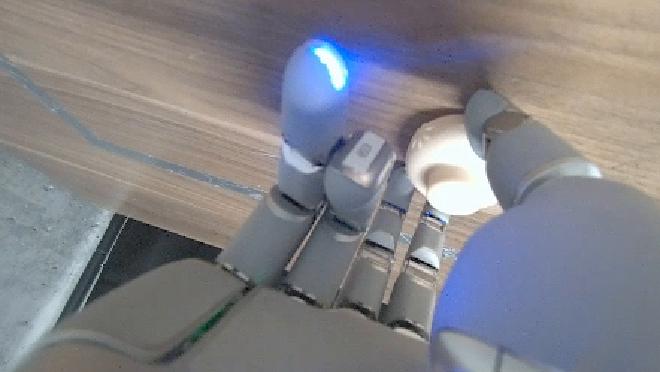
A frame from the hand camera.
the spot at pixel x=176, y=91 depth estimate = 152 mm.
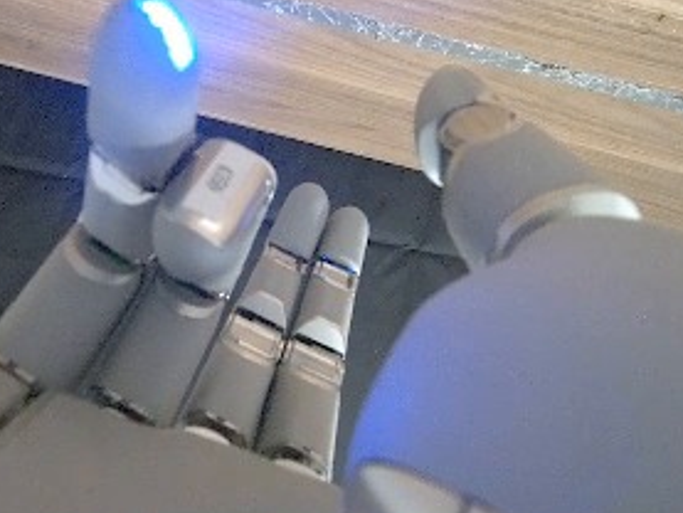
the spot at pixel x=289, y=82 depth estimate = 430 mm.
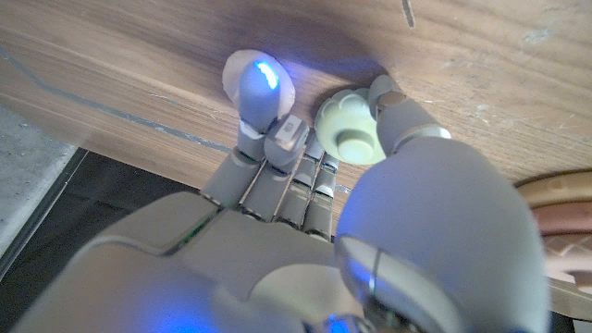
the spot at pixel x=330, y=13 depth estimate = 87 mm.
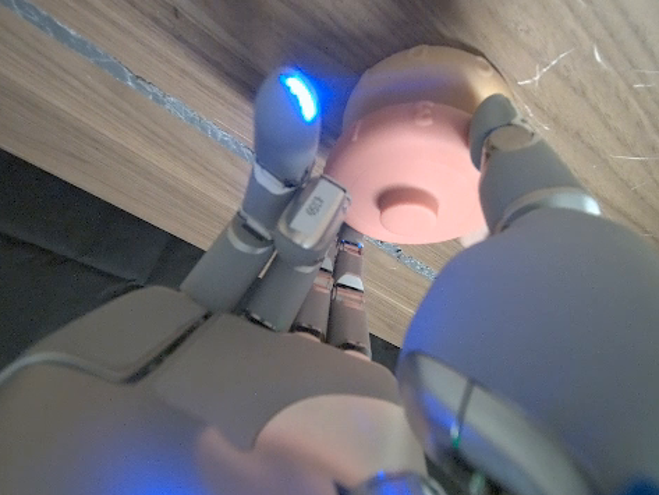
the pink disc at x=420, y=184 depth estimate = 127 mm.
